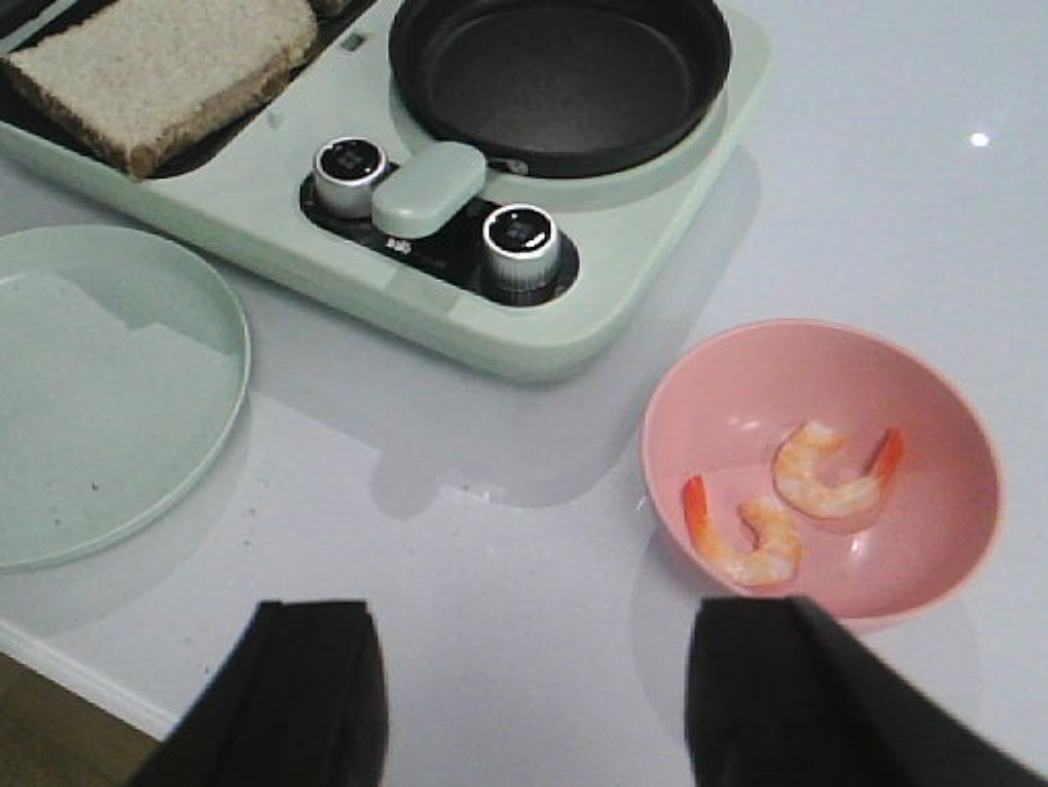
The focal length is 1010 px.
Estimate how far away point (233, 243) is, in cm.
46.0
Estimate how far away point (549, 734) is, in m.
0.384
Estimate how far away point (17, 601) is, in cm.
41.1
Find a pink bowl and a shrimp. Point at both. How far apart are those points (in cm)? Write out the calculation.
Pink bowl: pixel (948, 531), depth: about 39.0 cm
Shrimp: pixel (794, 485), depth: about 42.7 cm
Gap in the image plane: about 5.0 cm
Depth gap = 42.7 - 39.0 = 3.7 cm
Total distance = sqrt(gap in the image plane^2 + depth gap^2) = sqrt(5.0^2 + 3.7^2) = 6.2 cm
